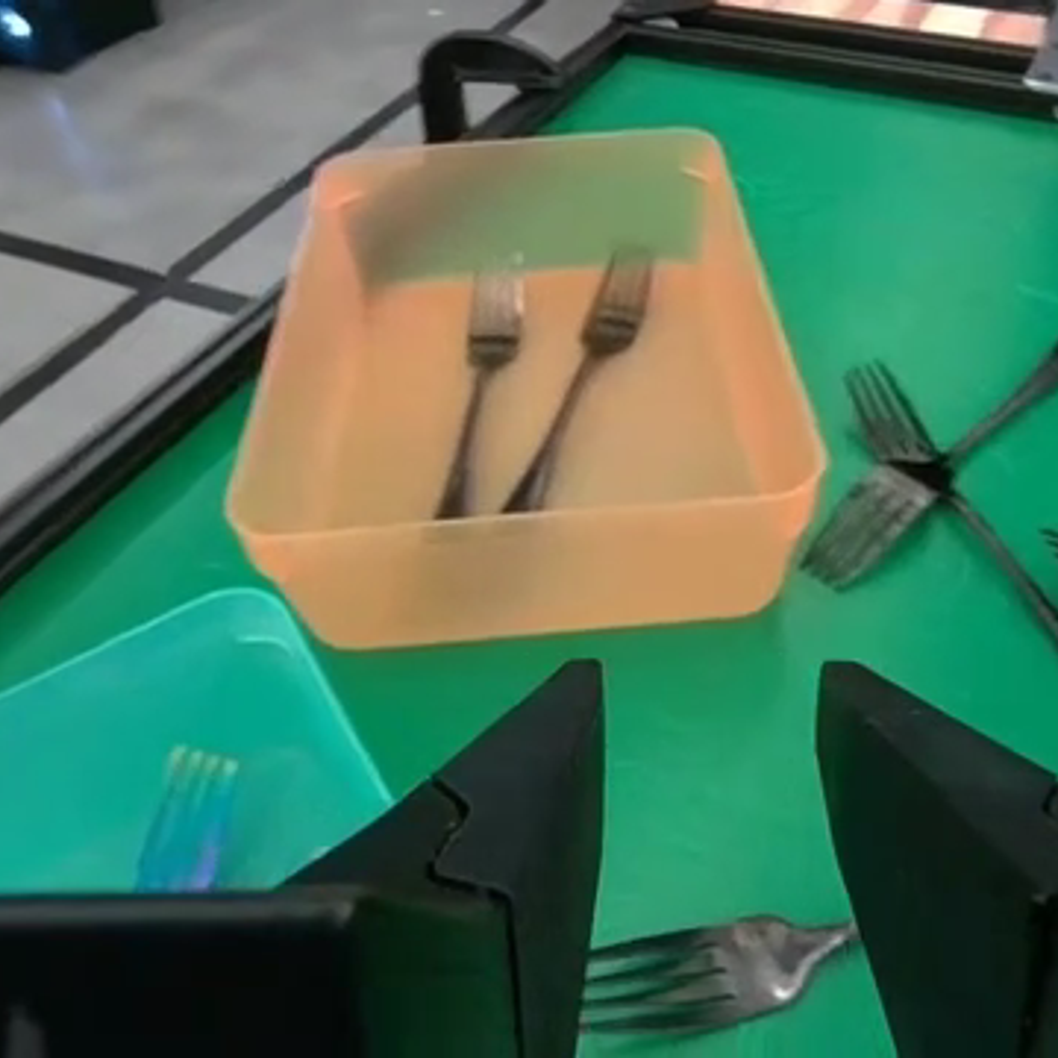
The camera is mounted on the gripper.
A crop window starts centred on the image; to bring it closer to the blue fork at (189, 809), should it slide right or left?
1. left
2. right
1
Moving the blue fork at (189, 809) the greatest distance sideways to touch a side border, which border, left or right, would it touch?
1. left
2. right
2
